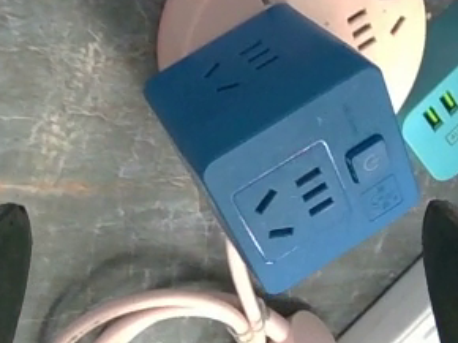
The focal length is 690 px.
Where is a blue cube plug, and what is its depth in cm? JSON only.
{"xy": [269, 106], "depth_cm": 18.9}
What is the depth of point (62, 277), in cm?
28.8
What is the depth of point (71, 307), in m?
0.298
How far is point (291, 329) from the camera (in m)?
0.331
